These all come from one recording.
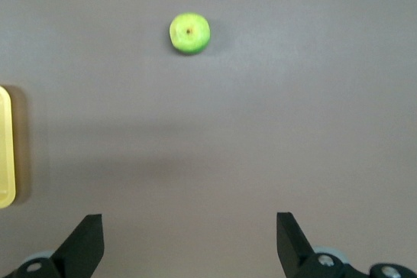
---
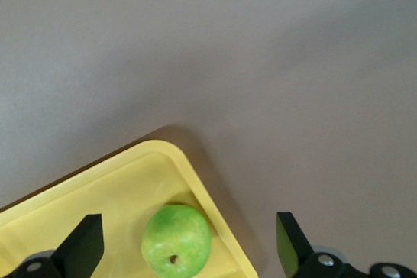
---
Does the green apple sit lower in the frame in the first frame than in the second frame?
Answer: no
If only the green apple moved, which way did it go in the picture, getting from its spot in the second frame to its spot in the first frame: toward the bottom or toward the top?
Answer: toward the top
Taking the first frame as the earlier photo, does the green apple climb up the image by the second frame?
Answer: no
